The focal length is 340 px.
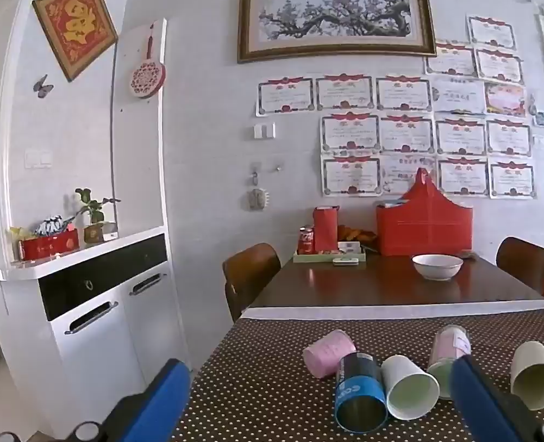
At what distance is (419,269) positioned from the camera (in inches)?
38.84

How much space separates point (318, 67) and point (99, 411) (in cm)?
180.8

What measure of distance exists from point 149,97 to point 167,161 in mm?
389

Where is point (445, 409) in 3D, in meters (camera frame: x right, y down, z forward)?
(0.237, 0.257, 0.363)

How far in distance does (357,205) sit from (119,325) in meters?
1.21

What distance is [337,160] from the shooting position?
1550mm

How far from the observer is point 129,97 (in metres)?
1.72

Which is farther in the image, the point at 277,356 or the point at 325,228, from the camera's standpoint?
the point at 325,228

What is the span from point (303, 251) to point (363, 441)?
3.608 ft

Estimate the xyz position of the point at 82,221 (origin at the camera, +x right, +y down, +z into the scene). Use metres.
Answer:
(-0.939, -0.029, 1.463)

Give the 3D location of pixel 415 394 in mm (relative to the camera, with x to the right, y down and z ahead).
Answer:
(188, 229, 371)

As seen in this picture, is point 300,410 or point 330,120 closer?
point 300,410

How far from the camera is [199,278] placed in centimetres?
176.9

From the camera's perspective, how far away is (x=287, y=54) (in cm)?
153.4

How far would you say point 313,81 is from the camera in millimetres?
1534

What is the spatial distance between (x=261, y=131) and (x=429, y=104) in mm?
826

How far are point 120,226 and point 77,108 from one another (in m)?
0.73

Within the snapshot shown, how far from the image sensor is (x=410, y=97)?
4.728 feet

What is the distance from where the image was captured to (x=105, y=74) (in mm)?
1667

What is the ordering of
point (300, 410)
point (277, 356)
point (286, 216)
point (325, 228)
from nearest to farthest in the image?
point (300, 410) < point (277, 356) < point (325, 228) < point (286, 216)

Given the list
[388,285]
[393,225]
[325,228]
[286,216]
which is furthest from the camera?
[286,216]

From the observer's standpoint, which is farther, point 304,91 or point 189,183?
point 189,183

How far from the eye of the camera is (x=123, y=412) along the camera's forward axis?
7.6cm
